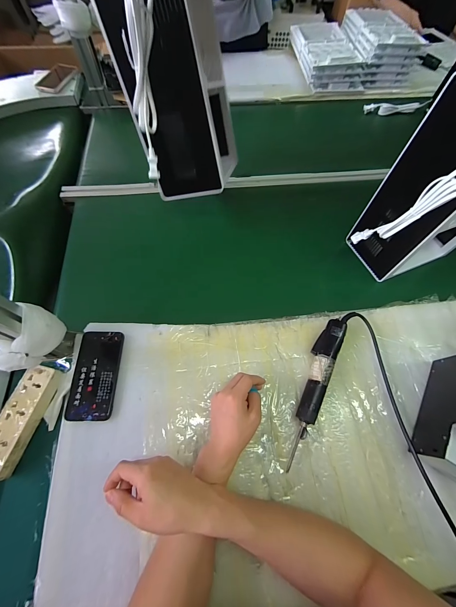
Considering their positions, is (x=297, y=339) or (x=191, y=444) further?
(x=297, y=339)

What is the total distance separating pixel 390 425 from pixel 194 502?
0.35 m

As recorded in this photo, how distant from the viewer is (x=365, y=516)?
38.6cm

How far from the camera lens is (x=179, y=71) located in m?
0.40

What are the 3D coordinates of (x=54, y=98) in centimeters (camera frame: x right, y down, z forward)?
(-58.6, -69.4, 84.7)

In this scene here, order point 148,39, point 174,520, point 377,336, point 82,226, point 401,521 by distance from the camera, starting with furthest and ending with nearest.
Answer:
point 82,226 > point 377,336 > point 401,521 > point 148,39 > point 174,520

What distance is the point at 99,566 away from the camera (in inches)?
13.96

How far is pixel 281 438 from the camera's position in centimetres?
43.1

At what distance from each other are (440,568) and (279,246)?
0.72m

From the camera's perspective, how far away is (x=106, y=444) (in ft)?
1.35

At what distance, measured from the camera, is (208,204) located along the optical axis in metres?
0.78

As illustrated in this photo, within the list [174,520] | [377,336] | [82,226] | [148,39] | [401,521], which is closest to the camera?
[174,520]

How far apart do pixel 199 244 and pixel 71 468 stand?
641mm

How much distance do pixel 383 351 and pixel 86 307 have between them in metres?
0.71

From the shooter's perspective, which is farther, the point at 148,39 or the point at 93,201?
the point at 93,201

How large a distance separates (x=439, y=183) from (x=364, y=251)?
241 millimetres

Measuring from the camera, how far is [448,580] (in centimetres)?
36.1

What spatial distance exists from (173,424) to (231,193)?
647 millimetres

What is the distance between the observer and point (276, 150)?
1121 mm

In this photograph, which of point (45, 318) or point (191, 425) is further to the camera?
point (191, 425)

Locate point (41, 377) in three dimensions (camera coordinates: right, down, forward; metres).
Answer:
(-0.326, 0.130, 0.438)

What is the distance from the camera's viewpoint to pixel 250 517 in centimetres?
31.2

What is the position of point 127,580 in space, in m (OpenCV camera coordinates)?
(-0.139, 0.386, 0.348)
